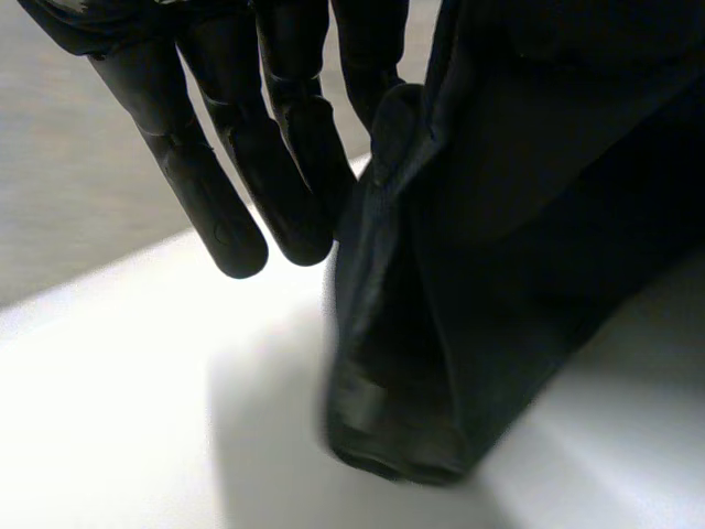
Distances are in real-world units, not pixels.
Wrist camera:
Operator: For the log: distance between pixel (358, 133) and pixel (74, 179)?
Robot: 357 millimetres
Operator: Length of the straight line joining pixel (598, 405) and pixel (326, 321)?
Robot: 171 millimetres
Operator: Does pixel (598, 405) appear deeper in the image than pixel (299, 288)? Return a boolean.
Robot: false
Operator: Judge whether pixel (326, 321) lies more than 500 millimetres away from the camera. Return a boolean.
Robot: false
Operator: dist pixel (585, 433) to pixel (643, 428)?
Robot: 26 millimetres
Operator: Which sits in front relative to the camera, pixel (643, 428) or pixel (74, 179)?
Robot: pixel (643, 428)
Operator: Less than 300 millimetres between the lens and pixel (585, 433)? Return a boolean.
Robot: true
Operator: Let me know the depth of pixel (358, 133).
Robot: 602 millimetres
